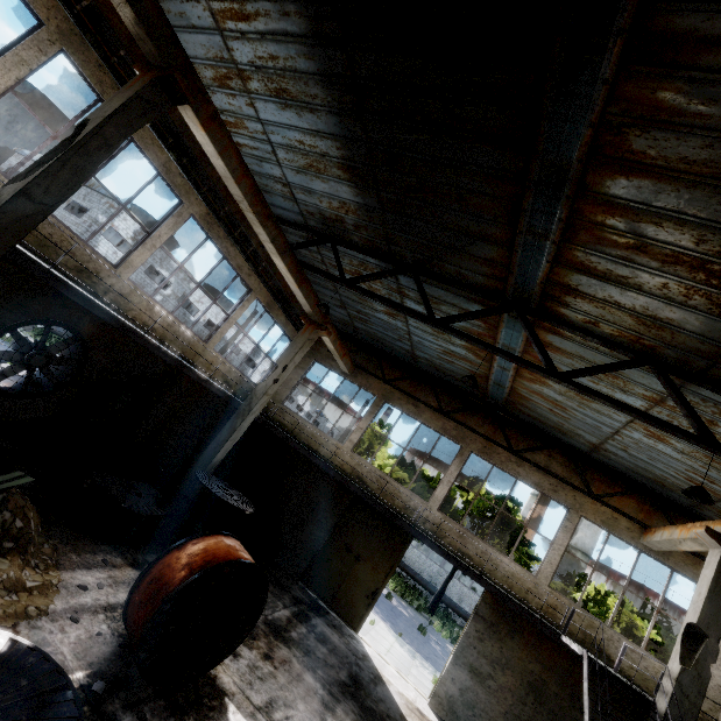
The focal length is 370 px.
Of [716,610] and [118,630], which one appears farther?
[716,610]

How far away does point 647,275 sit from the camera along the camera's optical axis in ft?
20.6

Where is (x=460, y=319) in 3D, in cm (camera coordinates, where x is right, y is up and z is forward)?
(245, 99, 909)

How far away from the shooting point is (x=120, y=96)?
6149 mm

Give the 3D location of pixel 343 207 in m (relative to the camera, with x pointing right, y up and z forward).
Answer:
(-0.45, 4.00, 9.82)

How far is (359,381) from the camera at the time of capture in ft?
55.2

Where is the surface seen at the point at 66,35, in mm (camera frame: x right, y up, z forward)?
(-5714, 6327, 7366)

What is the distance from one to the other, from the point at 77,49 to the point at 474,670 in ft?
61.5

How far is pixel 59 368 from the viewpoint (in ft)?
34.2

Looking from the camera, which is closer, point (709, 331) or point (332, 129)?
point (709, 331)

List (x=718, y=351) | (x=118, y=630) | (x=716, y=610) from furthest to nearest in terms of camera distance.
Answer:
1. (x=716, y=610)
2. (x=718, y=351)
3. (x=118, y=630)

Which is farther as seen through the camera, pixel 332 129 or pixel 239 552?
pixel 332 129

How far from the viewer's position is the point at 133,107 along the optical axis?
615 cm

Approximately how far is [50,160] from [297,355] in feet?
26.7

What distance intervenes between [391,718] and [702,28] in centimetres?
1372

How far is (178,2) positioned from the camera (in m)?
7.35

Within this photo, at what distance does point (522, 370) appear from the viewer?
450 inches

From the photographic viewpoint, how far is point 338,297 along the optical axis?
15051 mm

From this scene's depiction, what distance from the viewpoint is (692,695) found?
714cm

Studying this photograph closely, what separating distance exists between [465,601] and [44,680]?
34300mm

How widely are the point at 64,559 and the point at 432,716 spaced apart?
1089 cm

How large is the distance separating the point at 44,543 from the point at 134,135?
8998 millimetres

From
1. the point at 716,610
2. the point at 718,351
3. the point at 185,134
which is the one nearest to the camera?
the point at 718,351
